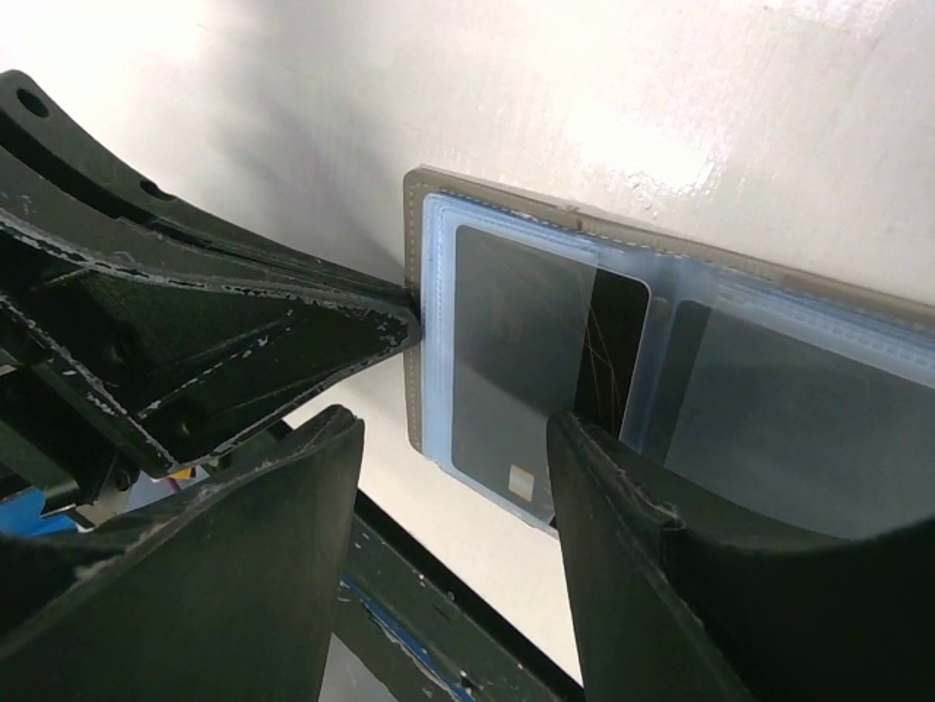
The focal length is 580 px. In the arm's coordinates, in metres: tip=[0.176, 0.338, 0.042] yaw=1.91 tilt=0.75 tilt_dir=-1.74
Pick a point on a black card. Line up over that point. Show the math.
Black card: pixel (617, 337)
Spot straight below the gripper: (497, 386)
Gap right in the image ≈ 0.033 m
Gap up in the image ≈ 0.027 m
Image right, in the arm's axes = (cos(yaw), sin(yaw)) = (cos(1.91), sin(1.91)) = (-0.333, 0.943)
Image up, in the arm's axes = (-sin(yaw), cos(yaw)) = (-0.943, -0.333)
Move = gap right · image right + gap up · image up = 0.033 · (-0.333, 0.943) + 0.027 · (-0.943, -0.333) = (-0.036, 0.022) m
Goal = tip + move = (0.176, 0.338) + (-0.036, 0.022) = (0.140, 0.360) m
Length of the move = √((-0.036)² + 0.022²) = 0.042 m
Lined up to begin with (within 0.02 m)? 0.042 ≥ 0.02, so no
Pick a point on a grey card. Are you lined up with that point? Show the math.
Grey card: pixel (506, 366)
Spot straight below the gripper: (497, 386)
Gap right in the image ≈ 0.003 m
Gap up in the image ≈ 0.008 m
Image right, in the arm's axes = (cos(yaw), sin(yaw)) = (cos(1.91), sin(1.91)) = (-0.333, 0.943)
Image up, in the arm's axes = (-sin(yaw), cos(yaw)) = (-0.943, -0.333)
Move = gap right · image right + gap up · image up = 0.003 · (-0.333, 0.943) + 0.008 · (-0.943, -0.333) = (-0.009, 0.000) m
Goal = tip + move = (0.176, 0.338) + (-0.009, 0.000) = (0.167, 0.338) m
Length of the move = √((-0.009)² + 0.000²) = 0.009 m
Lined up (within 0.02 m)? 0.009 < 0.02, so yes
